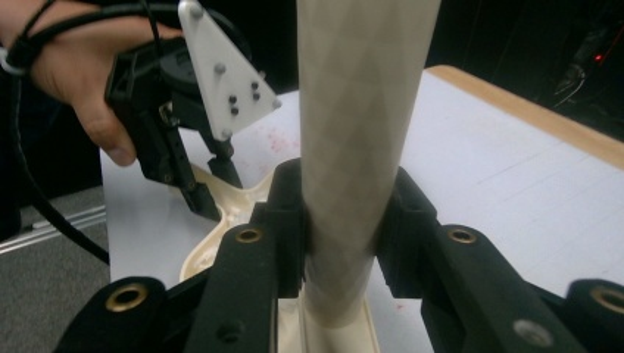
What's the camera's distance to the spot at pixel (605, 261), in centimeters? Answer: Close to 25.8 centimeters.
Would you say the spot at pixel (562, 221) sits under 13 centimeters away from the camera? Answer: No.
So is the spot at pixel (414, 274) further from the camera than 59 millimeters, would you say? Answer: Yes.
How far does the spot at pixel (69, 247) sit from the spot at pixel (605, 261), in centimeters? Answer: Roughly 135.8 centimeters in a straight line.
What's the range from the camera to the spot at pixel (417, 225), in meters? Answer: That's 0.077 meters.
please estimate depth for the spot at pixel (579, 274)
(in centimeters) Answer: About 24.9 centimeters from the camera.
